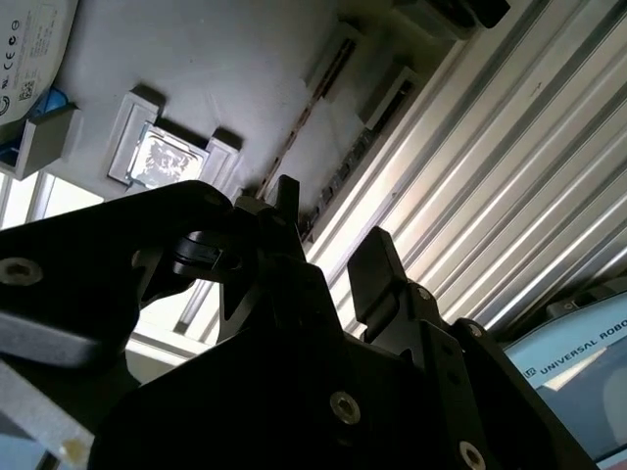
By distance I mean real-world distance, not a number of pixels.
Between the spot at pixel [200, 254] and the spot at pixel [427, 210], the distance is 19.4 centimeters.
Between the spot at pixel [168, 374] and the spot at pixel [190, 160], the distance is 17.2 centimeters.
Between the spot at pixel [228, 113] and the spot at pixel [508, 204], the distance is 19.2 centimeters.
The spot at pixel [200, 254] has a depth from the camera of 10.1 centimeters.
